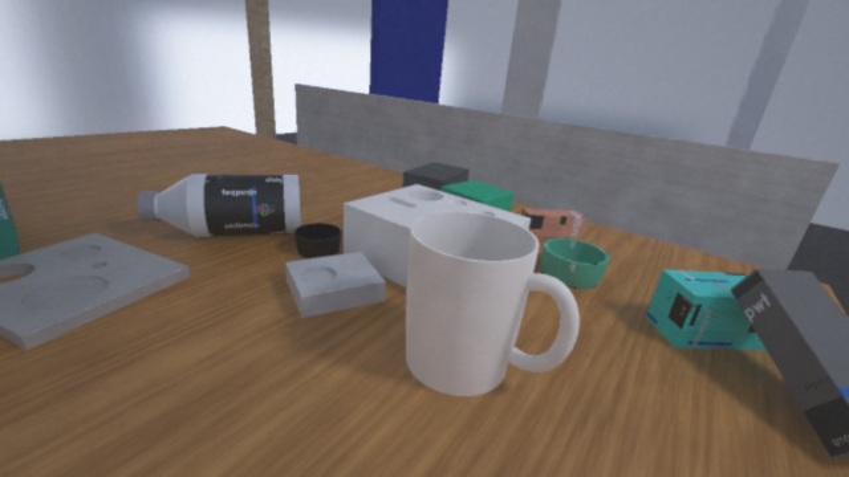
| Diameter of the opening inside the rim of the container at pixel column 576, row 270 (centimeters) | 5.7 |
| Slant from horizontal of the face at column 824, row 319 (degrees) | 26 |
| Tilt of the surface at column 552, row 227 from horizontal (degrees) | 90 |
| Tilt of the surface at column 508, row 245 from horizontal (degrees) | 89 |
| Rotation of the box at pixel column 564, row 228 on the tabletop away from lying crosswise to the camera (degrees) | 7 |
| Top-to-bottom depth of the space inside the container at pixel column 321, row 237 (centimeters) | 1.7 |
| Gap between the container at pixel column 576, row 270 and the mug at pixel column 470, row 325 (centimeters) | 12.2 |
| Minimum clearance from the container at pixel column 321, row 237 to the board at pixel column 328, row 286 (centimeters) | 2.9 |
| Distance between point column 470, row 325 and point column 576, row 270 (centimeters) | 19.5 |
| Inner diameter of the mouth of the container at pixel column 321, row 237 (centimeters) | 4.4 |
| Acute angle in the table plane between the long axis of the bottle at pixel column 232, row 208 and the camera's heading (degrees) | 70 |
